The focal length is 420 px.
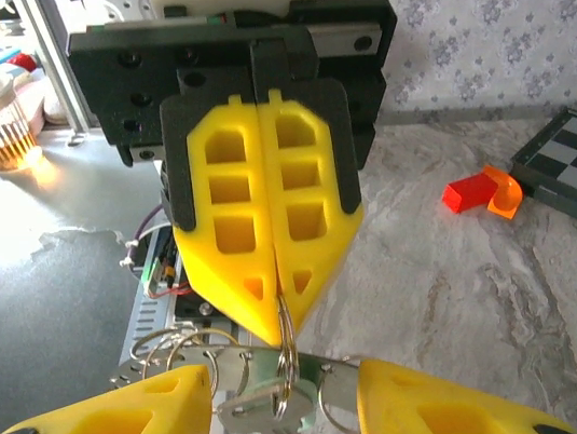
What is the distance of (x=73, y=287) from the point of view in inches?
18.81

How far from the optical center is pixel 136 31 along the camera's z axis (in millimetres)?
124

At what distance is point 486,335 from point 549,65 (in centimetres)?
51.7

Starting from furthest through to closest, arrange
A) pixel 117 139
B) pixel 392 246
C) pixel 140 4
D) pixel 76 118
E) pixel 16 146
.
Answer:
pixel 76 118
pixel 16 146
pixel 392 246
pixel 140 4
pixel 117 139

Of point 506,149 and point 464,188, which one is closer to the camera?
point 464,188

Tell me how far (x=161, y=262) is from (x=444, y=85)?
0.546 m

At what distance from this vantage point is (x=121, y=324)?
44.4 centimetres

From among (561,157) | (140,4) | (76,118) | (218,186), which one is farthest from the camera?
(76,118)

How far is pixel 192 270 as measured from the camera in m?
0.111

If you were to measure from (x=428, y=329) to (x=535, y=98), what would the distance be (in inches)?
21.06

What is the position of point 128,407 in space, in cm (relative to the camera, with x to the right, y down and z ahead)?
(-2.7, 3.3, 7.1)

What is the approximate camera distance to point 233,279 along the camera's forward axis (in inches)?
4.08

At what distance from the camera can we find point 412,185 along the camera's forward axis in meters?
0.592

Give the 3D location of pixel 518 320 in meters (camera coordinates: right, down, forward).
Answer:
(0.237, 0.107, 0.435)

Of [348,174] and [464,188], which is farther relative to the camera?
[464,188]

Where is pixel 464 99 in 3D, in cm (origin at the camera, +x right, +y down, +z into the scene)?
(30.6, -20.4, 74.1)

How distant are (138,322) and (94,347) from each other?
0.049 metres

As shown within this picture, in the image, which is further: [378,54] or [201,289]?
[378,54]

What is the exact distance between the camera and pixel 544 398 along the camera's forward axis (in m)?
0.377

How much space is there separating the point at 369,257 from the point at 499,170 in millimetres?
261

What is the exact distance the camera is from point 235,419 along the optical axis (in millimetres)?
110

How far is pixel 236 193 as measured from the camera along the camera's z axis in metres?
0.112

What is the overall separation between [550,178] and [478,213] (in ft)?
0.314
